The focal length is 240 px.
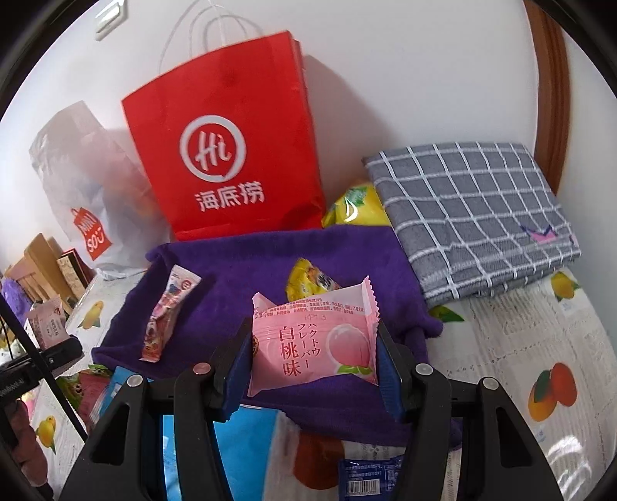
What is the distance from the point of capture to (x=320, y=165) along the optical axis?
14.07 inches

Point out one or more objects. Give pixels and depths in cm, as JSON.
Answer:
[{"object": "slim packet", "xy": [170, 316], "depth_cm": 23.2}, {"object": "folded grey checked cloth", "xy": [474, 215], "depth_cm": 25.2}, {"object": "yellow packet", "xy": [309, 277], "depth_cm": 19.0}, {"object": "red paper bag", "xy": [228, 153], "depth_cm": 23.9}, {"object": "pink peach-flavour packet", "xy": [312, 343], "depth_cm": 10.5}, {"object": "yellow-green bag", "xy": [355, 204], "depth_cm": 29.6}]

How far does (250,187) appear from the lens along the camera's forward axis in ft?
0.88

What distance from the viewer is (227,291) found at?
27.3 cm

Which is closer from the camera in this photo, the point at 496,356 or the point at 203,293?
the point at 496,356

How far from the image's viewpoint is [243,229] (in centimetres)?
30.8

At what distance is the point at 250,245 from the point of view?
0.30 m

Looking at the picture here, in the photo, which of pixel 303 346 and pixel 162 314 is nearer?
pixel 303 346

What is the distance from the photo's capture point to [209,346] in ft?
0.71

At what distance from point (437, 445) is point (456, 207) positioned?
11.47 inches

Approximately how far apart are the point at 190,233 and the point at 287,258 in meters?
0.15

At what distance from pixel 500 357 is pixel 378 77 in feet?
1.26

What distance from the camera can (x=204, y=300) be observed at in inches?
10.52

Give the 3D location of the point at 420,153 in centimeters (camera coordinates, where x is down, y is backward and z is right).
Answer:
(-15.9, -29.6, 15.6)

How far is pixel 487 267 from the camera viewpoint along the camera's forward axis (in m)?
0.20

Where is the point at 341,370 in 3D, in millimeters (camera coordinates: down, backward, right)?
(50, -100, 13)

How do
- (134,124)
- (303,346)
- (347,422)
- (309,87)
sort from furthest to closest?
(309,87) → (134,124) → (347,422) → (303,346)

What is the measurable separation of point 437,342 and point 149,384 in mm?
214
